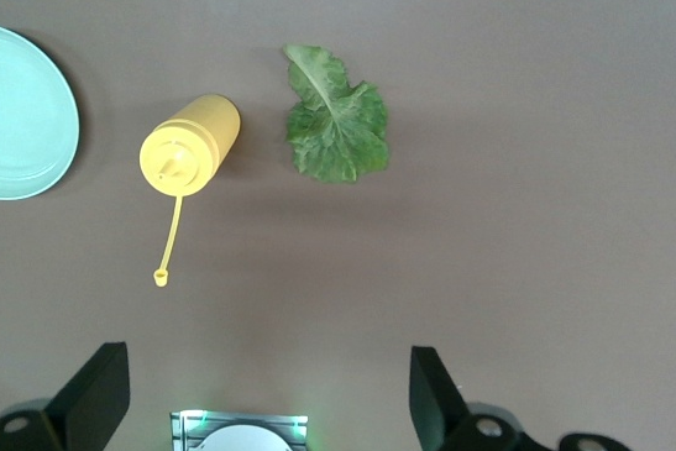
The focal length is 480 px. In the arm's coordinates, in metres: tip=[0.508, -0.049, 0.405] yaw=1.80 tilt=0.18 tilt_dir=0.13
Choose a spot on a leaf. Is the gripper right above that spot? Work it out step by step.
Leaf: at (336, 121)
Going straight down, the gripper lands at: (298, 131)
Offset right in the picture ≈ 0.044 m
Offset up in the picture ≈ 0.012 m
Picture right, in the arm's axes = (cos(yaw), sin(yaw)) = (cos(1.80), sin(1.80)) = (-0.227, 0.974)
Picture up, in the arm's axes = (-sin(yaw), cos(yaw)) = (-0.974, -0.227)
Move = offset right * picture right + offset up * picture up = 0.044 * (-0.227, 0.974) + 0.012 * (-0.974, -0.227) = (-0.022, 0.040) m
Goal = tip + move = (0.508, -0.049) + (-0.022, 0.040) = (0.486, -0.009) m
Distance to move = sqrt((-0.022)^2 + 0.040^2) = 0.046 m
Lined up (within 0.02 m)? 0.046 >= 0.02, so no
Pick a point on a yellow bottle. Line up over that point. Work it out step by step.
Yellow bottle: at (183, 152)
Going straight down, the gripper lands at: (298, 131)
Offset right in the picture ≈ -0.089 m
Offset up in the picture ≈ 0.016 m, after correcting for the viewing angle (in raw pixels, the point is below the landing spot)
Picture right, in the arm's axes = (cos(yaw), sin(yaw)) = (cos(1.80), sin(1.80)) = (-0.227, 0.974)
Picture up, in the arm's axes = (-sin(yaw), cos(yaw)) = (-0.974, -0.227)
Move = offset right * picture right + offset up * picture up = -0.089 * (-0.227, 0.974) + 0.016 * (-0.974, -0.227) = (0.005, -0.090) m
Goal = tip + move = (0.508, -0.049) + (0.005, -0.090) = (0.513, -0.139) m
Distance to move = sqrt(0.005^2 + (-0.090)^2) = 0.090 m
Already lined up (within 0.02 m)? 0.090 >= 0.02, so no
